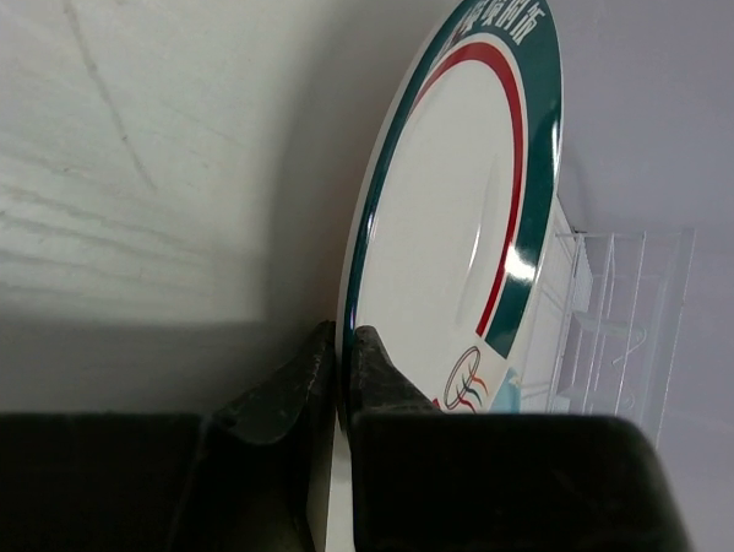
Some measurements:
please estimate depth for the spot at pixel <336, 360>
4.9 inches

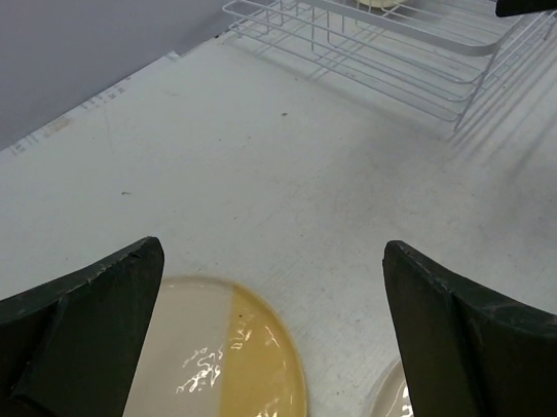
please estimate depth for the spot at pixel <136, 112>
20.9 inches

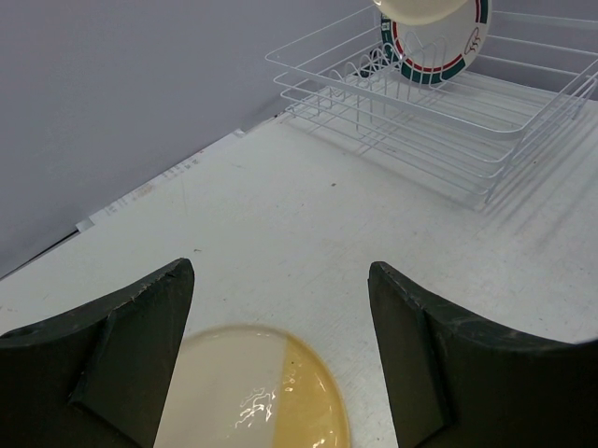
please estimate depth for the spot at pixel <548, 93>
23.1 inches

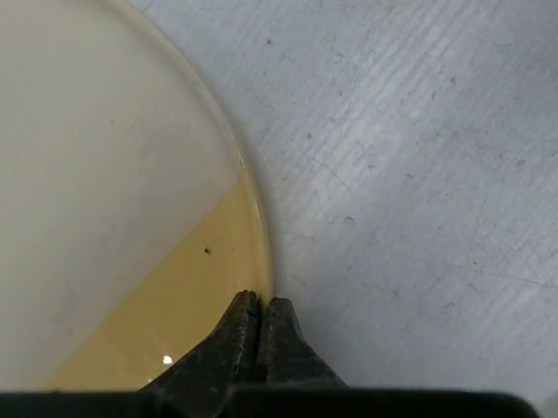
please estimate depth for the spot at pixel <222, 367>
3.5 inches

